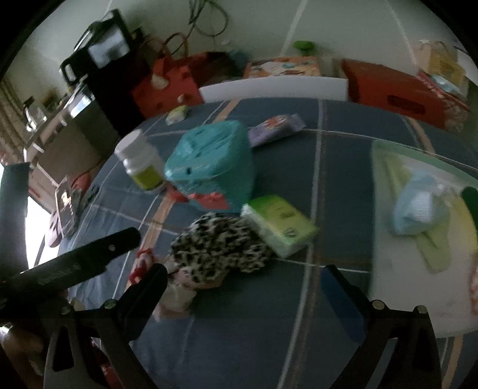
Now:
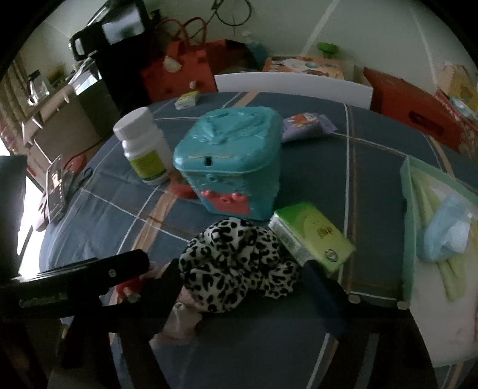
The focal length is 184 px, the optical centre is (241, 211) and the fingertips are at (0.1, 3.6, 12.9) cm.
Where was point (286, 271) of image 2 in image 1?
[255, 249]
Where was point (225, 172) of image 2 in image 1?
[200, 178]
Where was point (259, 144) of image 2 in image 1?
[224, 153]
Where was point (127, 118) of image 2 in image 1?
[125, 141]
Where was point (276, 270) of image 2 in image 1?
[247, 250]
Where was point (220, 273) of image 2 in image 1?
[199, 252]
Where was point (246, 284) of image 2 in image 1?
[223, 261]
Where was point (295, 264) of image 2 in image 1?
[264, 243]
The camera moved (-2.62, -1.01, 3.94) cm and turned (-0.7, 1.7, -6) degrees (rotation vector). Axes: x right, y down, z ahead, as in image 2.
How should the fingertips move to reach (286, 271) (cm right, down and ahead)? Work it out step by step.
In image 1: (255, 249)
Lens distortion: too large to triangulate
Depth by eye ≈ 12.4 cm
Right of the camera ≈ 3.2 cm
Down from the camera ≈ 4.3 cm
Offset = (right, down, depth) - fingertips = (3.2, 4.3, 12.4) - (0.1, 3.6, 12.9) = (3.1, 0.7, -0.5) cm
Between the fingers? maybe
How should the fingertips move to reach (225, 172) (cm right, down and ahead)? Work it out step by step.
In image 1: (200, 178)
Lens distortion: small
With the camera's turn undone = (200, 178) rotated by (0.7, -1.7, 6) degrees = (198, 171)
Shift in x = 198 - 225 = -27 px
Pixels from centre = 198 - 241 = -43 px
Depth = (focal length * move right - pixels from centre * move ahead) / shift = (184 * (-2.62) - (-43) * 3.94) / (-27) = (-482.08 - (-169.42)) / (-27) = -312.66 / (-27) = 11.6 cm
Right of the camera = (x - centre x) * depth / focal length = (225 - 241) * 11.6 / 184 = -1.0 cm
Down from the camera = (y - centre y) * depth / focal length = (172 - 211) * 11.6 / 184 = -2.5 cm
Offset = (right, down, depth) - fingertips = (-1.0, -2.5, 11.6) - (0.1, 3.6, 12.9) = (-1.1, -6.1, -1.3) cm
Between the fingers? no
